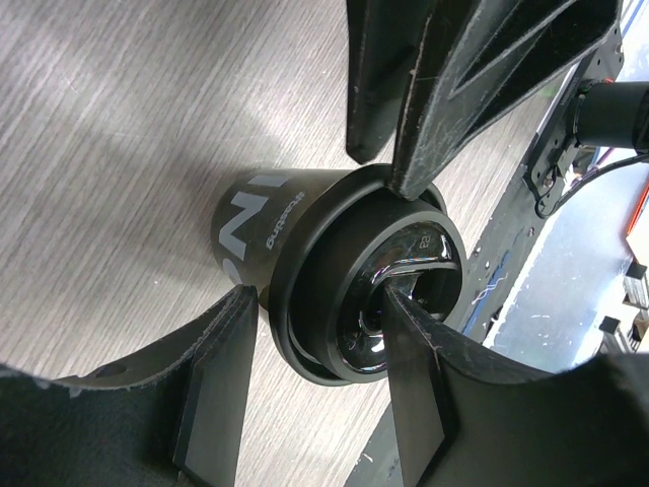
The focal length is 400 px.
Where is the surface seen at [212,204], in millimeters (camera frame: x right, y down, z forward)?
(-58, -21, 206)

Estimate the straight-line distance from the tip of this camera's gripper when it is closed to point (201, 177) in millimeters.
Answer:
93

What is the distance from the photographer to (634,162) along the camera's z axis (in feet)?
1.25

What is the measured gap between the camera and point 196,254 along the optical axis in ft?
0.68

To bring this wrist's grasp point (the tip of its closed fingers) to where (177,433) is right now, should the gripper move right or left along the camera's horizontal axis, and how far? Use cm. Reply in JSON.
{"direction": "left", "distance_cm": 2.2}

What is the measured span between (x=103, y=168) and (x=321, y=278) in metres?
0.11

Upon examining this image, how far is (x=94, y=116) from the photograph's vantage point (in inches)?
6.44

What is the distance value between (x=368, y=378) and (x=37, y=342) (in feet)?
0.48

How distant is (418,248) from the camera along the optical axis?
0.472ft

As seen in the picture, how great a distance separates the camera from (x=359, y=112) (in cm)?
13.1

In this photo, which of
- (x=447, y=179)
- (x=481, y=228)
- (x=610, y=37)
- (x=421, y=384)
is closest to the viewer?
(x=421, y=384)

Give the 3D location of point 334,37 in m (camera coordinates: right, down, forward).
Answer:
(0.005, -0.117, 0.223)

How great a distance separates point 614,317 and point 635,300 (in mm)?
101

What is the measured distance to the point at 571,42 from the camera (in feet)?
0.39

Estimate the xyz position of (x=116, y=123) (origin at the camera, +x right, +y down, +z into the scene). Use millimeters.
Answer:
(-90, -52, 169)

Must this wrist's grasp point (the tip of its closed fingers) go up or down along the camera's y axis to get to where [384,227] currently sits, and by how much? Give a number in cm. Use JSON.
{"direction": "up", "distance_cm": 2.4}

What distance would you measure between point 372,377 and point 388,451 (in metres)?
0.28

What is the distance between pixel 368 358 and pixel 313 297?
3.7 cm

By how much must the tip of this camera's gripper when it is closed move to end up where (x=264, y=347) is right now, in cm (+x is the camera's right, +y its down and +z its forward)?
(-3.6, 4.7, 10.5)

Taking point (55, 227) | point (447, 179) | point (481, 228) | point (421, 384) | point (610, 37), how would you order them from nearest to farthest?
point (421, 384) < point (55, 227) < point (447, 179) < point (481, 228) < point (610, 37)

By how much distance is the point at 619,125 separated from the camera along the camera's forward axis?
0.37 metres

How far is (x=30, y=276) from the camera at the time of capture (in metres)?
0.17

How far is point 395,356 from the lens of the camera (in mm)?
115

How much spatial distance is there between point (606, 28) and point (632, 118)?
0.32m

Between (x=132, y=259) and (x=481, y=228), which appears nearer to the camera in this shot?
(x=132, y=259)

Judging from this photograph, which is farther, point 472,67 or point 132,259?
point 132,259
